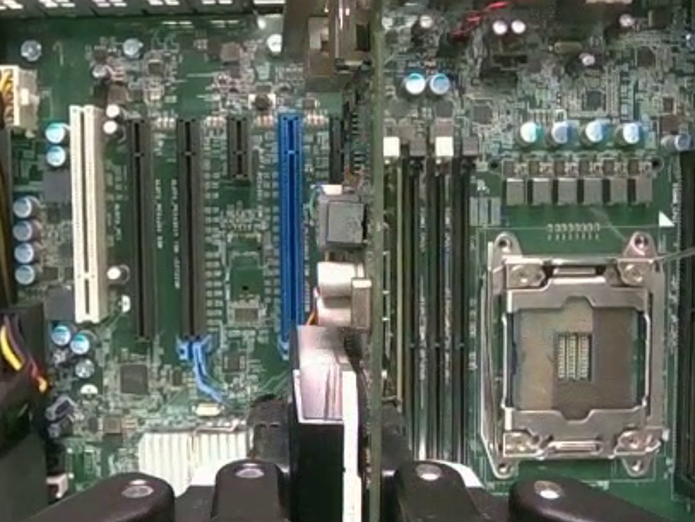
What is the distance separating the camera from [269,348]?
0.28 m

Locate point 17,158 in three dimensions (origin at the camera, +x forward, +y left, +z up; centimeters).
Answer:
(26.2, 13.5, 4.2)

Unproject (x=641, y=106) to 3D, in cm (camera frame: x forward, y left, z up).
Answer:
(28.2, -11.9, 6.3)

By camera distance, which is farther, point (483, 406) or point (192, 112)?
point (483, 406)

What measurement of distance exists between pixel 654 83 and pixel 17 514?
295 millimetres

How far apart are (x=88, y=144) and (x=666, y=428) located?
0.26m

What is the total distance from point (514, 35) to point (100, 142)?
17.1 centimetres

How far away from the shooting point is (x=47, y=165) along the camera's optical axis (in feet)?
0.86

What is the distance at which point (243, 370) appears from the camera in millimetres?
280

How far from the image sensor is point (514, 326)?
0.28 metres

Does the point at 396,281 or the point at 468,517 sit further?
the point at 396,281

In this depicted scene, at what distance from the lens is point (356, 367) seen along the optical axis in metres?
0.14

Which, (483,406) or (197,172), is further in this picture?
(483,406)

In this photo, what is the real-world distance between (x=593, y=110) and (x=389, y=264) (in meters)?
0.10

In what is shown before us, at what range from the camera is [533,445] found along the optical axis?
0.29 m

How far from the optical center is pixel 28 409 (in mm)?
251

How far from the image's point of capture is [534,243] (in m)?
0.28
